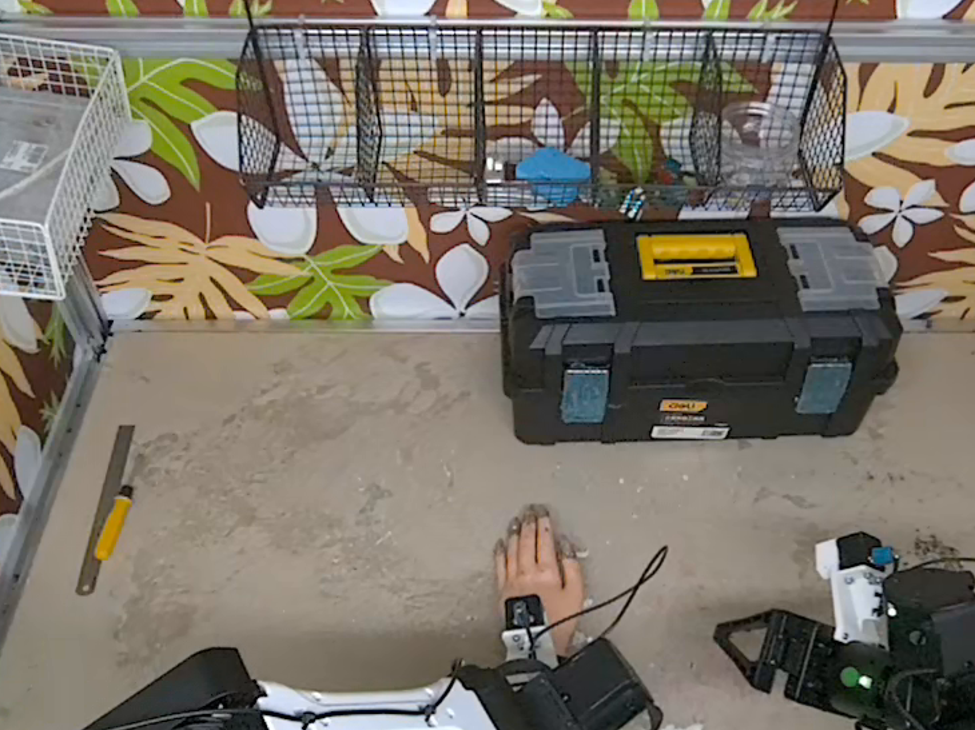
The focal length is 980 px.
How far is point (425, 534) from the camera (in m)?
1.044
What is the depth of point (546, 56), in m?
0.948
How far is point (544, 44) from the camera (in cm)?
93.9
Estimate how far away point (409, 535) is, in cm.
104.4
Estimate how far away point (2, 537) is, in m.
1.080
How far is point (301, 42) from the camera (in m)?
0.933
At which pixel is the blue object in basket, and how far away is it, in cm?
(548, 170), 96.2 cm
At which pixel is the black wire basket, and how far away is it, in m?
(631, 100), 0.995 m
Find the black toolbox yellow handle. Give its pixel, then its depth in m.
(712, 327), 0.990 m
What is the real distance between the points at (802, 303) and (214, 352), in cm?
71.8
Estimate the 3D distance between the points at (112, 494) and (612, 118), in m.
0.666
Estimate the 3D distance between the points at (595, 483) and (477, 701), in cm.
48.5
